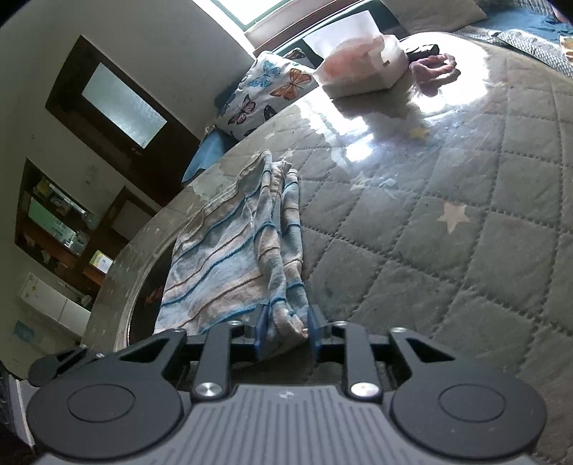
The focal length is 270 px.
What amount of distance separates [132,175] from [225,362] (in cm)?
279.7

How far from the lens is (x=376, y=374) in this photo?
6.0 cm

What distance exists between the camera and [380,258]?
0.542 feet

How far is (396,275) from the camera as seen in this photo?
0.151 metres

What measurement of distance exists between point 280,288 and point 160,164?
266.5cm

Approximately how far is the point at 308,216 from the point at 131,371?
7.81 inches

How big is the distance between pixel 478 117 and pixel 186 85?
2.069 meters

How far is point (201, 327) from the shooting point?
0.195 meters

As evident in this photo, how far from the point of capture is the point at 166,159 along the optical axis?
7.575 feet

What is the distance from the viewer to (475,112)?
0.558 ft

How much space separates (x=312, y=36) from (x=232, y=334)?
412 millimetres

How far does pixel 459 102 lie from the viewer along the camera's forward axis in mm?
190

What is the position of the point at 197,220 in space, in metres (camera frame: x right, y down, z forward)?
(-0.114, -0.033, 0.327)

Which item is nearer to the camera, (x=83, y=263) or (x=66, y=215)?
(x=83, y=263)

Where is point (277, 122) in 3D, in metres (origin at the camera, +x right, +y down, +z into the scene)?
(-0.017, -0.233, 0.463)

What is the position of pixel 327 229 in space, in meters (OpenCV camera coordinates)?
(0.033, -0.013, 0.213)

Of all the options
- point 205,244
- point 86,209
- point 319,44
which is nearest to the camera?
point 205,244

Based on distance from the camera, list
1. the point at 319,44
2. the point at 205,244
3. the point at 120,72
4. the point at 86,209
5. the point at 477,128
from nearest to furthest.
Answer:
the point at 477,128 < the point at 205,244 < the point at 319,44 < the point at 120,72 < the point at 86,209

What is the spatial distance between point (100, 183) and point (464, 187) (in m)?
3.007

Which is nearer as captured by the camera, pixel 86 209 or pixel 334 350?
pixel 334 350

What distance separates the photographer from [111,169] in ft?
7.025

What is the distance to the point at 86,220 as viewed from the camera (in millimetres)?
2384
